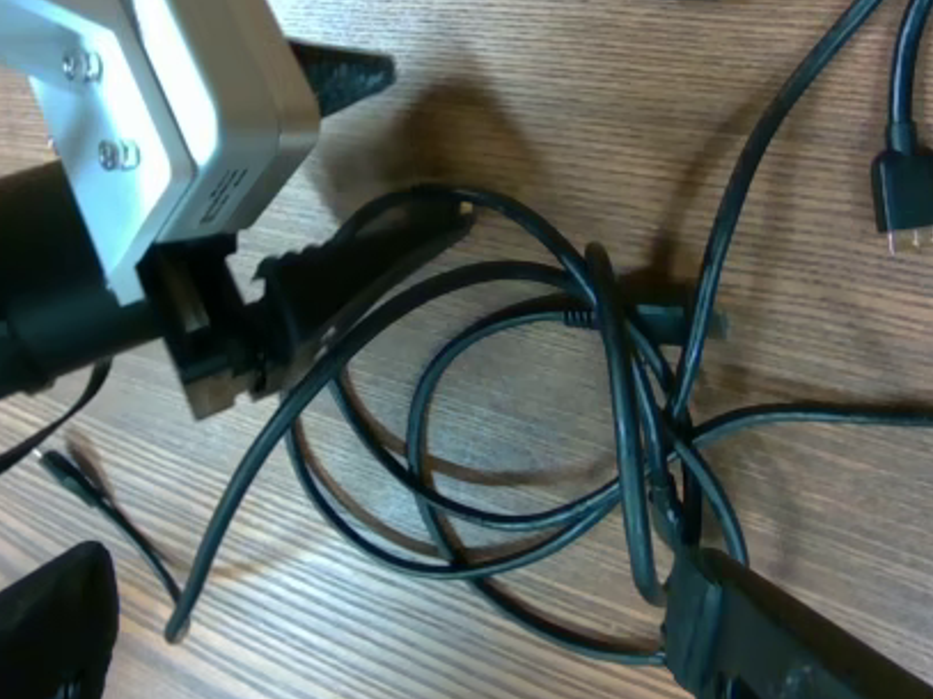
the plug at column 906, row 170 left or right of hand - Right.
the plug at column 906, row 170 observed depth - 19 centimeters.
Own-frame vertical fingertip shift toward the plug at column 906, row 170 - Up.
